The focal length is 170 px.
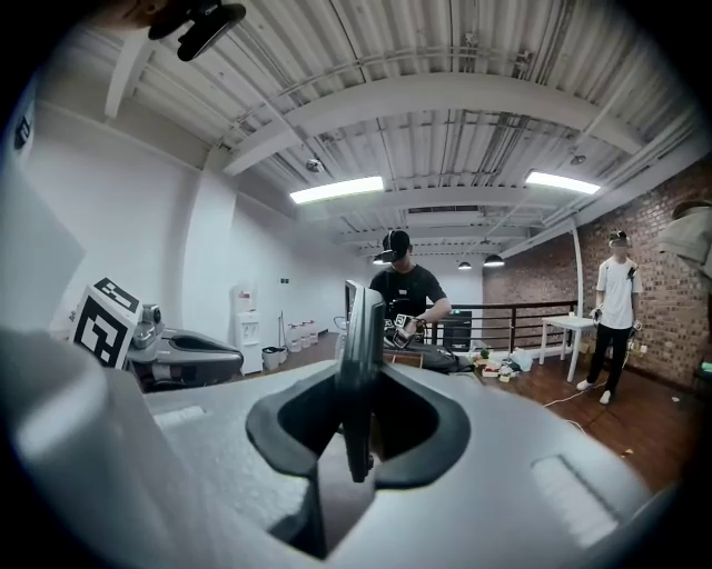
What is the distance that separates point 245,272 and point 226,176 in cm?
138.3

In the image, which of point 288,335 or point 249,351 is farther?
point 288,335

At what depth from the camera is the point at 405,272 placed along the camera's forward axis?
3.614 ft

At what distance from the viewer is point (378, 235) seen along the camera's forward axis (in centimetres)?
456.9

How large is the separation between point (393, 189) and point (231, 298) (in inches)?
120.74

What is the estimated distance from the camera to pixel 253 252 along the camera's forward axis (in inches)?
93.33

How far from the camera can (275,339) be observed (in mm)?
2770

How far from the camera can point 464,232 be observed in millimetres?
3845

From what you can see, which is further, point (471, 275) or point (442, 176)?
point (471, 275)

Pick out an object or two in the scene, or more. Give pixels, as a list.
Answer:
- calculator (362, 332)

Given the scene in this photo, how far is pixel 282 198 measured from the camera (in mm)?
2700

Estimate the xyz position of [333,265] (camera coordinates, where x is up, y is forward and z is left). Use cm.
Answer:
(45.8, 461.9, 76.6)

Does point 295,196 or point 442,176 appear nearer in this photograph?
point 295,196

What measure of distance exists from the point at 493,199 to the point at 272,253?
12.765ft

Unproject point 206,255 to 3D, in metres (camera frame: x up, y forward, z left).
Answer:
(0.296, 1.475, 1.730)

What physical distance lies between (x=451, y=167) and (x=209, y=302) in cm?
359.8

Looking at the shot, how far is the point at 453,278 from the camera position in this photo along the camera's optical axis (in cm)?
527.8

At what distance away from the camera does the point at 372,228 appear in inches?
177.16
